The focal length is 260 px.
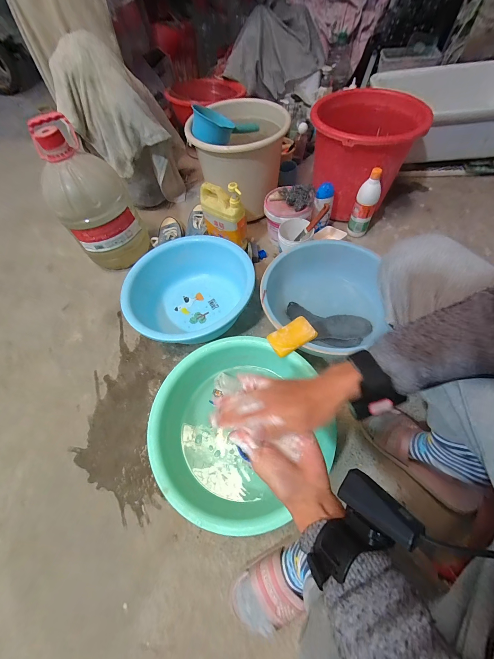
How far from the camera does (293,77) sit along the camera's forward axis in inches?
46.25

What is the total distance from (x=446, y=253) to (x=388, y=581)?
1.137ft

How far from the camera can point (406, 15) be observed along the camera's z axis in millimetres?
1100

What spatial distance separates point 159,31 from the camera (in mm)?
1460

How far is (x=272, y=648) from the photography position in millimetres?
454

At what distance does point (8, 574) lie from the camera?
1.710 ft

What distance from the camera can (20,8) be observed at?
0.848 m

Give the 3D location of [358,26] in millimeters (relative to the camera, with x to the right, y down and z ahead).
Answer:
(520, -1413, 1215)

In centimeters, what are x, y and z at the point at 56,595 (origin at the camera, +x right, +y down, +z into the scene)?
(-36.2, 50.8, 49.6)

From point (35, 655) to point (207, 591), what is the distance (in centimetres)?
31.0

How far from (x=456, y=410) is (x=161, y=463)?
495 millimetres

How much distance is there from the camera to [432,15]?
112.0 centimetres

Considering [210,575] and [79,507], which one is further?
[79,507]

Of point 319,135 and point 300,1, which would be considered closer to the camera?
point 319,135

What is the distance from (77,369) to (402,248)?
842mm

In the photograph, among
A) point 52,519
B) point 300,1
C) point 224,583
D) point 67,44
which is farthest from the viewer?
point 300,1

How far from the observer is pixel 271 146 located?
2.548 ft

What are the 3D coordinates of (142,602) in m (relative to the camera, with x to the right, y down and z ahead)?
(-0.196, 0.514, 0.490)

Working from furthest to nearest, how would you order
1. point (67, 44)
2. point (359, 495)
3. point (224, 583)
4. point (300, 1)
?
point (300, 1) > point (67, 44) > point (224, 583) > point (359, 495)

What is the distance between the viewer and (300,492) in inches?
10.73

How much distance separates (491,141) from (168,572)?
1680 millimetres

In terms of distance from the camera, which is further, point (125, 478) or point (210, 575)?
point (125, 478)

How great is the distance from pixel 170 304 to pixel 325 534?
0.739 metres
